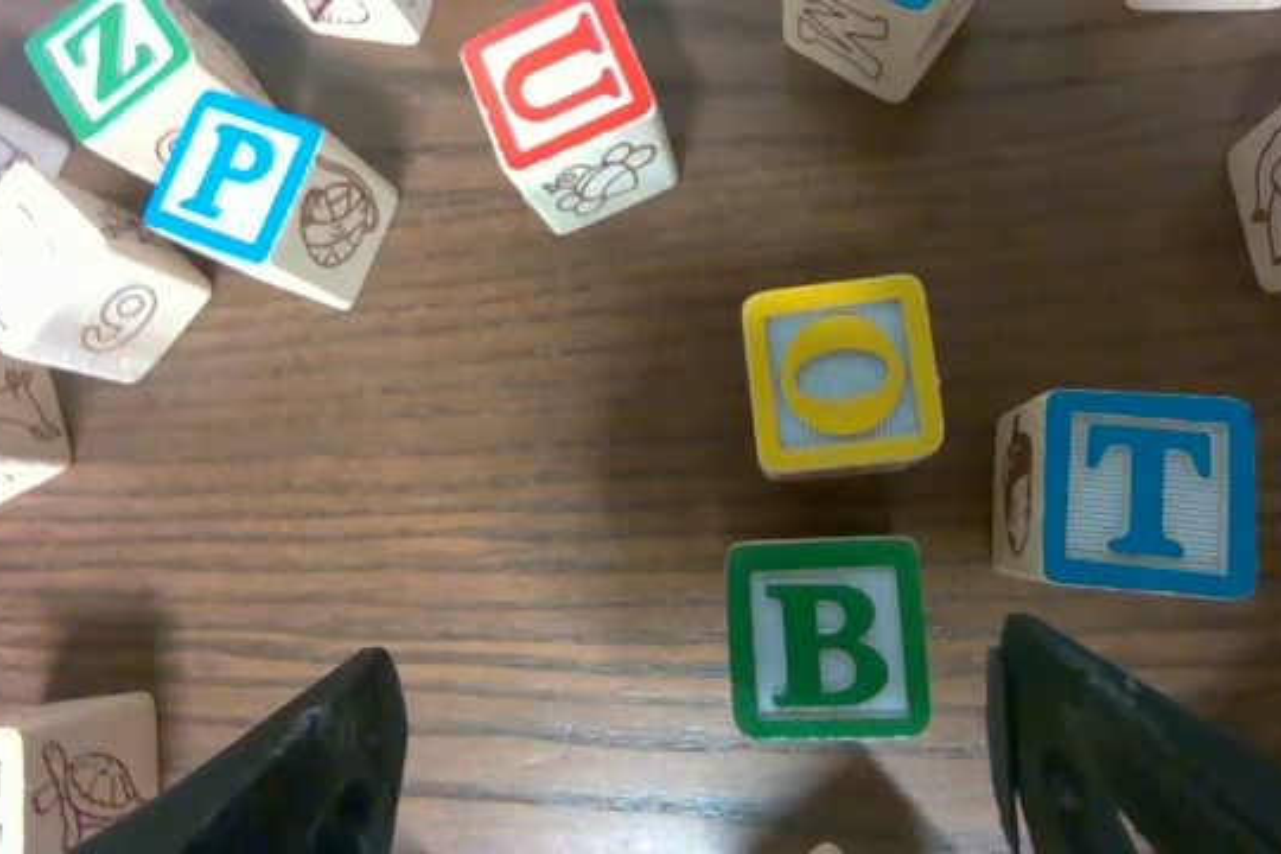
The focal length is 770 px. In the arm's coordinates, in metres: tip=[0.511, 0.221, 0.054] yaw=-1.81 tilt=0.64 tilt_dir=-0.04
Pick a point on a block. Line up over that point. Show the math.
Block: at (551, 67)
Spot straight below the gripper: (721, 660)
Offset right in the picture ~ -0.027 m
Offset up in the picture ~ 0.107 m
Picture right, in the arm's axes = (cos(yaw), sin(yaw)) = (cos(-1.81), sin(-1.81)) = (-0.237, -0.972)
Picture up, in the arm's axes = (-sin(yaw), cos(yaw)) = (0.972, -0.237)
Move = offset right * picture right + offset up * picture up = -0.027 * (-0.237, -0.972) + 0.107 * (0.972, -0.237) = (0.110, 0.001) m
Goal = tip + move = (0.511, 0.221) + (0.110, 0.001) = (0.621, 0.222) m
Distance to move = sqrt(0.110**2 + 0.001**2) = 0.110 m
Lined up before moving (within 0.02 m)? 0.110 >= 0.02, so no
